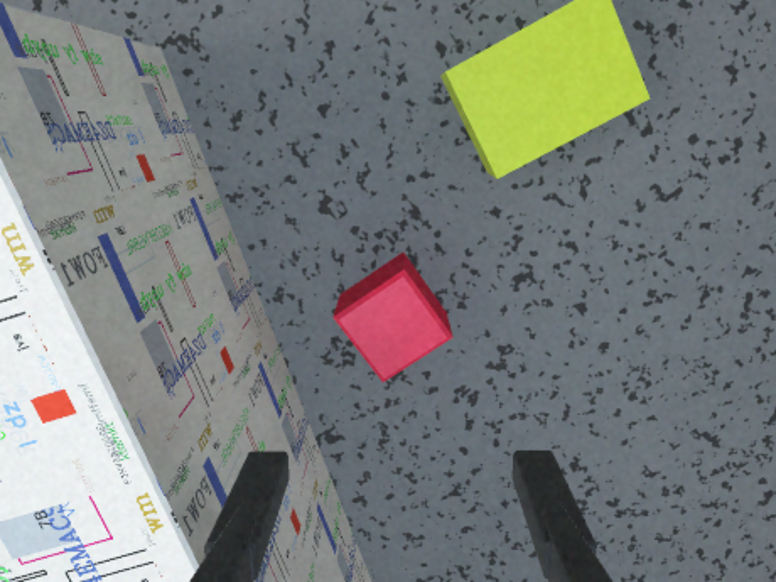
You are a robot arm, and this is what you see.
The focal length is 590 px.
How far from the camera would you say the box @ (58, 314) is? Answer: about 9.9 centimeters
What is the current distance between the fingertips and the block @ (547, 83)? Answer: about 10.9 centimeters
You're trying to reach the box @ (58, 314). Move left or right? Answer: left
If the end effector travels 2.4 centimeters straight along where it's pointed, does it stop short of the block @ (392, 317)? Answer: yep
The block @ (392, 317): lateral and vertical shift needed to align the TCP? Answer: left by 0.2 centimeters, up by 1.3 centimeters
